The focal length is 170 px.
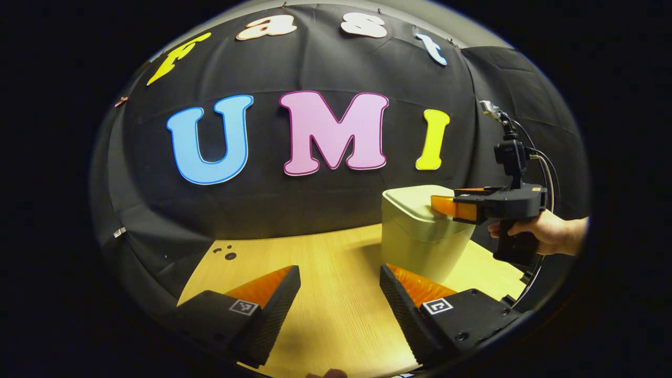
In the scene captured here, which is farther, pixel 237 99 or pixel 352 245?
pixel 352 245

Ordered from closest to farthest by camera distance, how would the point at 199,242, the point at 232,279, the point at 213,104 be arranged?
the point at 213,104 → the point at 232,279 → the point at 199,242

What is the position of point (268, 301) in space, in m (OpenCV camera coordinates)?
(-0.043, 0.077, 0.079)

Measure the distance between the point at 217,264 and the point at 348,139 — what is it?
0.692 m

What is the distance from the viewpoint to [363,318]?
29.5cm

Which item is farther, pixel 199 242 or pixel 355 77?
pixel 199 242

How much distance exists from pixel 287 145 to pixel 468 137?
2.705 ft

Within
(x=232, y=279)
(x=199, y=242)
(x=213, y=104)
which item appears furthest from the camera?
(x=199, y=242)

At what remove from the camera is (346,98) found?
0.435 metres

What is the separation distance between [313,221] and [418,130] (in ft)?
1.830

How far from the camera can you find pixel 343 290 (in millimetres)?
397

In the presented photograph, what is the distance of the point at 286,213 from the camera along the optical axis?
1.886 feet

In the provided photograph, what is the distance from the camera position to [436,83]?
1.494ft

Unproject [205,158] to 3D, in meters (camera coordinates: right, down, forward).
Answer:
(-0.413, -0.127, 0.399)

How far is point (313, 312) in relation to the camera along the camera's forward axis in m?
0.322

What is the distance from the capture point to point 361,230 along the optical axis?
69.3 centimetres

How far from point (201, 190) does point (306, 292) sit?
0.507 metres

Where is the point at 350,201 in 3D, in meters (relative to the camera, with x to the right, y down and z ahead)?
(0.055, 0.034, 0.608)

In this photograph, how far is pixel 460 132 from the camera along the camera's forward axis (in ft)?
1.880

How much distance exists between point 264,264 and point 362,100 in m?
0.697

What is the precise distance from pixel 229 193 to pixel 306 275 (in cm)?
39.4

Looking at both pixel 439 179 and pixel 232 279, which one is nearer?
pixel 232 279

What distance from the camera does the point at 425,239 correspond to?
267 millimetres
